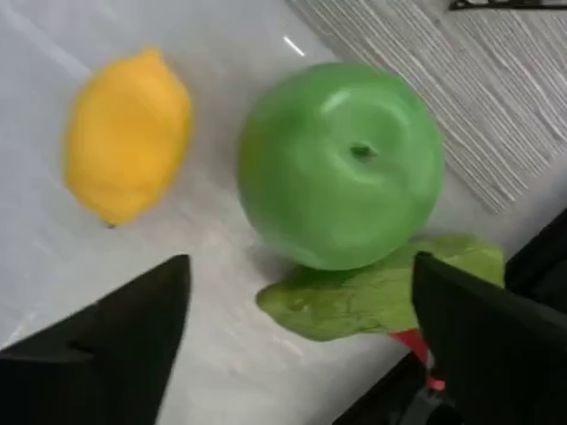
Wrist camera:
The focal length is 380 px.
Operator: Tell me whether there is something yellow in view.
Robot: Yes, there is a yellow lemon in view.
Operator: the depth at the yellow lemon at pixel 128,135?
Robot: approximately 13.6 cm
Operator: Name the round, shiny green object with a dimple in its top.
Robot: A green apple
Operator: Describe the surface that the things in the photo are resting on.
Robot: A smooth, pale grey surface
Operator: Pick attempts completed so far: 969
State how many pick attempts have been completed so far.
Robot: 969 pick attempts have been completed so far.
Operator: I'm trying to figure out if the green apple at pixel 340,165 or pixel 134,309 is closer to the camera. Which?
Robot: pixel 134,309
